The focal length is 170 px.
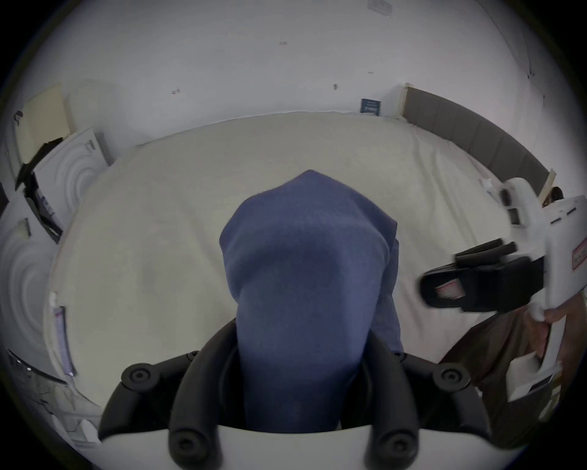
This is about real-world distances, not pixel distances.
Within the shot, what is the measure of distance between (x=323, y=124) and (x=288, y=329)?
0.787 meters

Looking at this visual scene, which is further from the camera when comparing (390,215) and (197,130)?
(197,130)

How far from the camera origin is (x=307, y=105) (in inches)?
36.05

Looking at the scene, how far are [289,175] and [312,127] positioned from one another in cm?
39.1

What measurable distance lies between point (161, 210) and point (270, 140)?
0.385 metres

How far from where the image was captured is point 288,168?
377 millimetres

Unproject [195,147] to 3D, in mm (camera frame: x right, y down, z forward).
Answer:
(-352, -318, 507)

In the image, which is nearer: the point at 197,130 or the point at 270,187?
the point at 270,187

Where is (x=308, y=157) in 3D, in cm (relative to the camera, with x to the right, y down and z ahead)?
(3.7, -20.1, 41.8)

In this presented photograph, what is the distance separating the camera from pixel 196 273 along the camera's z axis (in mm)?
215

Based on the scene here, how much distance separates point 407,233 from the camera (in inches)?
10.53

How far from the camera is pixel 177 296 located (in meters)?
0.193

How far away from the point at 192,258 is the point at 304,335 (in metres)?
0.225

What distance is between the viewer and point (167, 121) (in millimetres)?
727

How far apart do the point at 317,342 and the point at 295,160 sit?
413 mm

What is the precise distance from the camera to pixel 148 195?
331mm

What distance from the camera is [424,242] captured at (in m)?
0.256

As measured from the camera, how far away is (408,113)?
0.909m

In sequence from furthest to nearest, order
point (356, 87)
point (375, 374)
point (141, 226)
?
point (356, 87) > point (141, 226) > point (375, 374)

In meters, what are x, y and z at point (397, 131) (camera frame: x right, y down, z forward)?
(0.533, -0.534, 0.682)

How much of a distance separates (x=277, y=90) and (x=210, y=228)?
1015 millimetres

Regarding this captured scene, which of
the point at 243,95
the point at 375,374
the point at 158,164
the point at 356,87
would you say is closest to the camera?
the point at 375,374

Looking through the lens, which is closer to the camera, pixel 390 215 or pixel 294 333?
pixel 294 333
